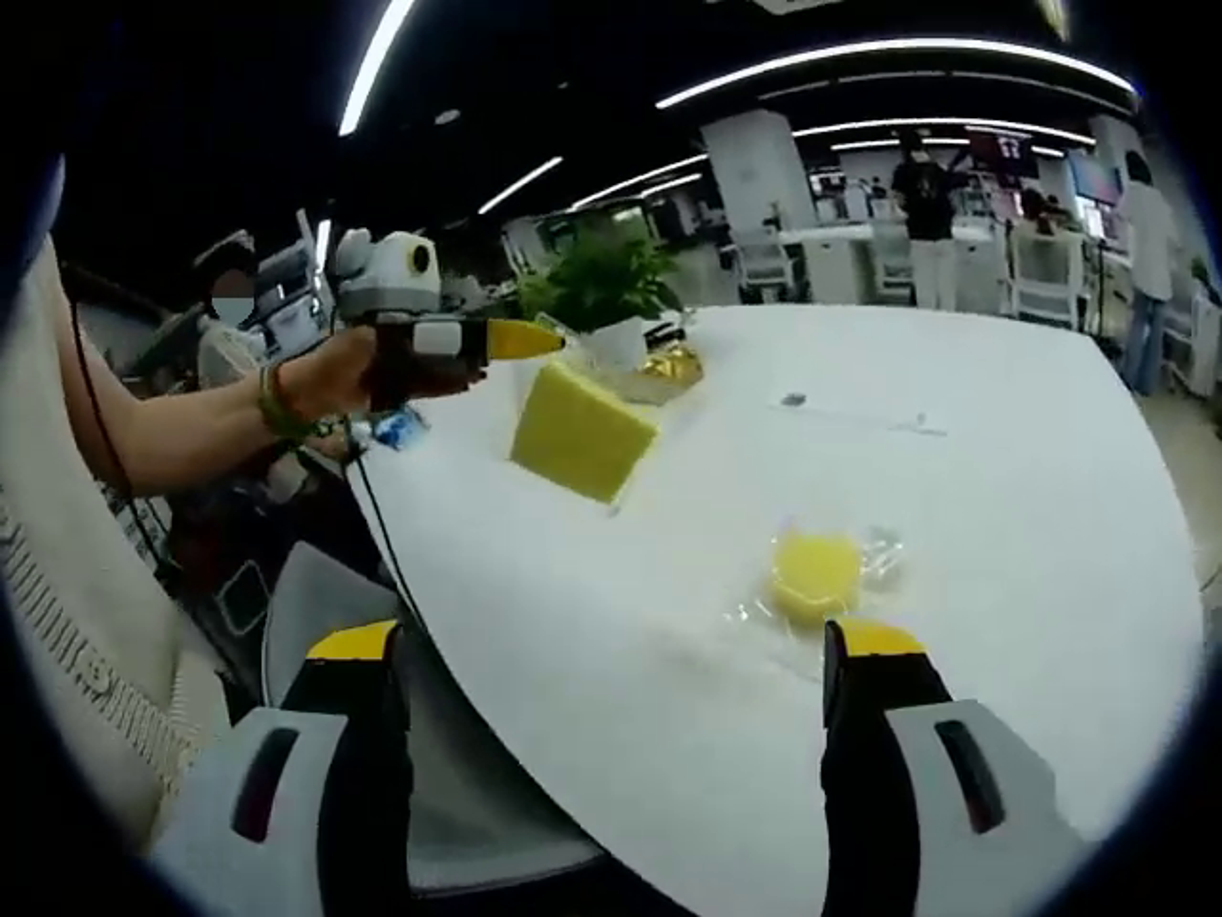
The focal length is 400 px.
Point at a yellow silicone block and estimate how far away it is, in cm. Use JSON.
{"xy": [579, 438], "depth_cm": 26.5}
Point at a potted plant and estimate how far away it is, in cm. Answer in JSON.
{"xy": [604, 285], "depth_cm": 79.9}
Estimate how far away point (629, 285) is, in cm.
80.6
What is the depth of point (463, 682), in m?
0.33
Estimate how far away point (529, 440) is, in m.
0.27
